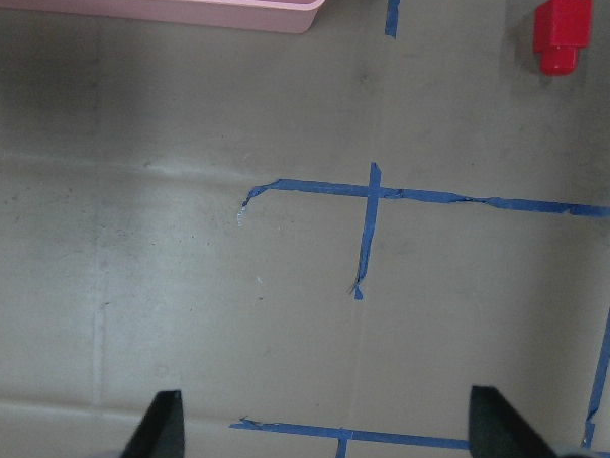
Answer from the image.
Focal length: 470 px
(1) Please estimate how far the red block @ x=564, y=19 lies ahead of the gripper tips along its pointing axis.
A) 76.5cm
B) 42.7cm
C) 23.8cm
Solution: C)
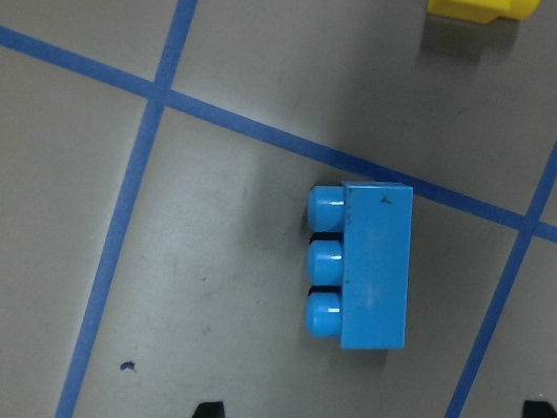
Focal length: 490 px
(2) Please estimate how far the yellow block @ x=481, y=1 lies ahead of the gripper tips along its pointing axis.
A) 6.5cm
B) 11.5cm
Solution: B)
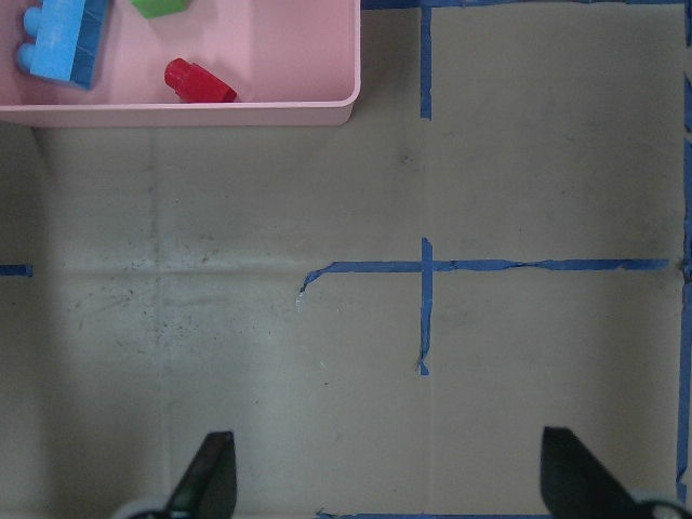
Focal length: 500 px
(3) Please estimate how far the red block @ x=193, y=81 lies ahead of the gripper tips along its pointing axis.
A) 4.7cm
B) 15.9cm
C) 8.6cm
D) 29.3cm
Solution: D)
